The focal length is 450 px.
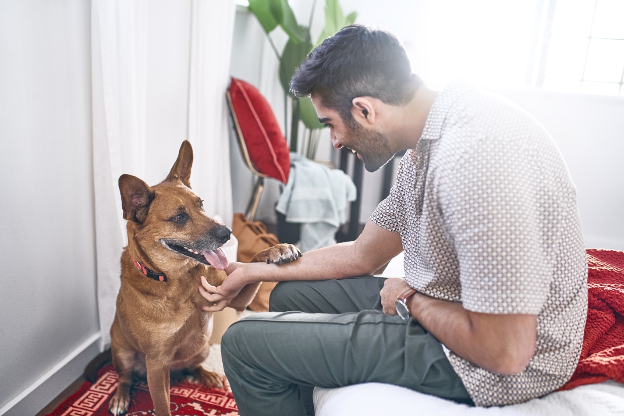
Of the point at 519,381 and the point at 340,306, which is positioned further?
the point at 340,306

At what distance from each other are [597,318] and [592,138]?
3052 millimetres

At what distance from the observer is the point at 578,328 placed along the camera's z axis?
911mm

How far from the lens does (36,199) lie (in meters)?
1.44

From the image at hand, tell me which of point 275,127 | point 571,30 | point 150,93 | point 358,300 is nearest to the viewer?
point 358,300

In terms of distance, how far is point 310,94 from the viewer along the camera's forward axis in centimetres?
111

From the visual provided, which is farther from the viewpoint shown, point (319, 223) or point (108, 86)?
point (319, 223)

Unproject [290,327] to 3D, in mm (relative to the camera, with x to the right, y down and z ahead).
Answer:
(-50, 276, 1030)

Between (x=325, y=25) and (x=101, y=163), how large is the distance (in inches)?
86.5

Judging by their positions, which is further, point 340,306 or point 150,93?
point 150,93

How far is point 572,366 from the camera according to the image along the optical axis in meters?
0.92

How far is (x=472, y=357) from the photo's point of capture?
0.86 meters

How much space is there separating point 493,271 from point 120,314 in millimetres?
1176

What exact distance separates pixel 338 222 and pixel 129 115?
5.51 feet

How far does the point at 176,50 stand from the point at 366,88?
1.58m

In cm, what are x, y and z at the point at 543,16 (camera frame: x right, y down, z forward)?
(190, -157, 367)

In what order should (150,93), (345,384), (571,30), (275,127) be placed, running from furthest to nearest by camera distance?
(571,30)
(275,127)
(150,93)
(345,384)

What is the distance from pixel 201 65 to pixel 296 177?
96 centimetres

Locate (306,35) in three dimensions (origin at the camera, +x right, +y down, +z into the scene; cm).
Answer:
(-4, -129, 334)

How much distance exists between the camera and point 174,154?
92.6 inches

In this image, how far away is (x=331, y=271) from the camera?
1.32 meters

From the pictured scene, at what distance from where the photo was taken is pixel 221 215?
282cm

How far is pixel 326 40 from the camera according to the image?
1053mm
